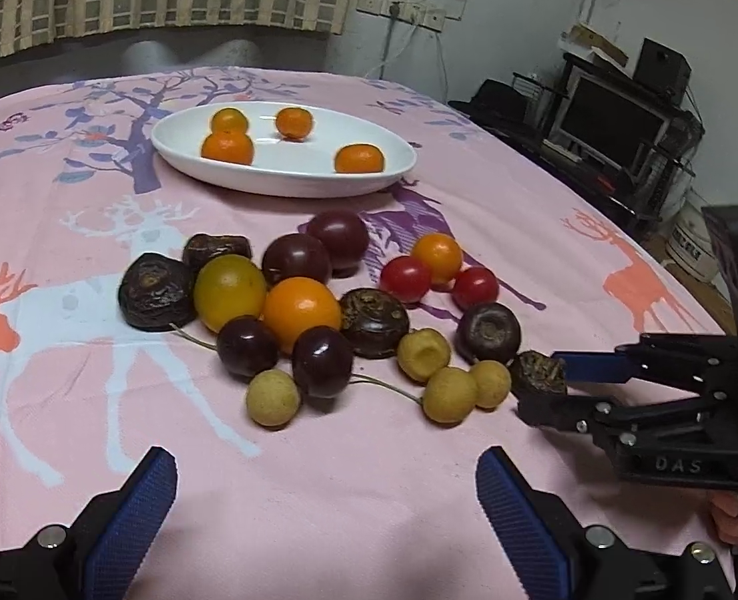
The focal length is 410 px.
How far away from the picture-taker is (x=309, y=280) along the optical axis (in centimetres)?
19.7

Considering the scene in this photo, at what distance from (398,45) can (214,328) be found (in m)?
1.365

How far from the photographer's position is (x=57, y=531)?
0.057 m

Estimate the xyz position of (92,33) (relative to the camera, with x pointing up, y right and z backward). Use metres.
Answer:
(0.652, -0.607, -0.641)

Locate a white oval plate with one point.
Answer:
[171, 137]

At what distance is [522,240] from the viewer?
1.221 ft

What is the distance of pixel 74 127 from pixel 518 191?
55.0cm

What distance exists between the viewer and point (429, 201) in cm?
37.9

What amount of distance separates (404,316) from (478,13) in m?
1.544

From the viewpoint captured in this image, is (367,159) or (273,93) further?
(273,93)

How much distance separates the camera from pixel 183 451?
143mm

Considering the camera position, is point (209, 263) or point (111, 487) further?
point (209, 263)

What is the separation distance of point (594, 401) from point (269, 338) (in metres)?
0.152

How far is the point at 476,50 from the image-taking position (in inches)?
52.35

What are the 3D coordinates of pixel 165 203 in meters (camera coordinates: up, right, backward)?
(0.078, -0.154, -0.282)

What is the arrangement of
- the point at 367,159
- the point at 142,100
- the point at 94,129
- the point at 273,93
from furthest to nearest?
1. the point at 273,93
2. the point at 142,100
3. the point at 94,129
4. the point at 367,159

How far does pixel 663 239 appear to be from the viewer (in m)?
1.182

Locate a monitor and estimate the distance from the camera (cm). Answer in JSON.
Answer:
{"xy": [608, 117], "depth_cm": 128.0}

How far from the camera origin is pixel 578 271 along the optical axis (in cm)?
35.9
